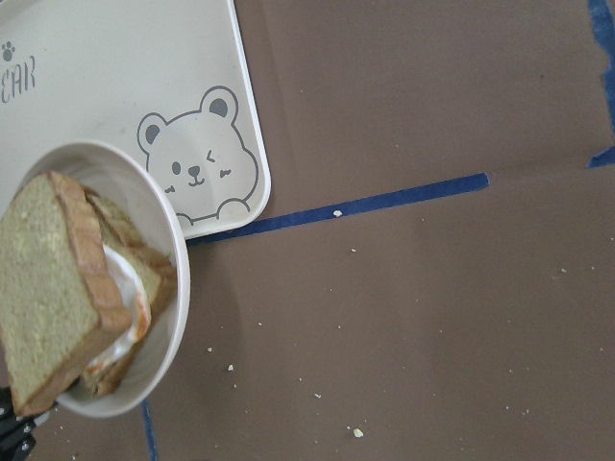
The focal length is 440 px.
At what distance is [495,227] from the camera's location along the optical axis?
27.3 centimetres

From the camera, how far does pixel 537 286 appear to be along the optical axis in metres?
0.266

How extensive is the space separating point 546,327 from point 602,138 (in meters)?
0.113

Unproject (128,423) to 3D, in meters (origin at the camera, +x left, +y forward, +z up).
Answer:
(0.171, 0.421, -0.184)

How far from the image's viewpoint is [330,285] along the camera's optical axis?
0.323 metres

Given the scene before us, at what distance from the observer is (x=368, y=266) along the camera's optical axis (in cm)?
30.9

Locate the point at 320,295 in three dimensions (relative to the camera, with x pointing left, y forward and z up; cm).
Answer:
(-0.9, 32.7, -4.9)

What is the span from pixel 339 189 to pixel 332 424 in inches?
6.89

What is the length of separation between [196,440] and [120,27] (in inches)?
14.41

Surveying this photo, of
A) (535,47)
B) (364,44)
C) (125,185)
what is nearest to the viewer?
(535,47)

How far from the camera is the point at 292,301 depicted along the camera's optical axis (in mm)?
337

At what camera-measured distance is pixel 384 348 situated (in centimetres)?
30.9

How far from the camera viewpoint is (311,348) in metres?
0.333

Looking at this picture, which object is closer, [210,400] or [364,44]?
[364,44]

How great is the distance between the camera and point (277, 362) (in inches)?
13.66

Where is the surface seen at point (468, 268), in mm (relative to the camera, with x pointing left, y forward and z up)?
(-101, 282, -25)

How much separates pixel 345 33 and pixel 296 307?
0.653ft

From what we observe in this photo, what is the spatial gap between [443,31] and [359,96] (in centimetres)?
6.5

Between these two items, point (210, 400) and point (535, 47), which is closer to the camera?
point (535, 47)

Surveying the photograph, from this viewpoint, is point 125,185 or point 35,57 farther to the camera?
point 35,57

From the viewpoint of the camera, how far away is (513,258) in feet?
0.887

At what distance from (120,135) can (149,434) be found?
275 millimetres

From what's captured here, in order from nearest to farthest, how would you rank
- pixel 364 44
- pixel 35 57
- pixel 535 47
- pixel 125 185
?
pixel 535 47 < pixel 364 44 < pixel 125 185 < pixel 35 57
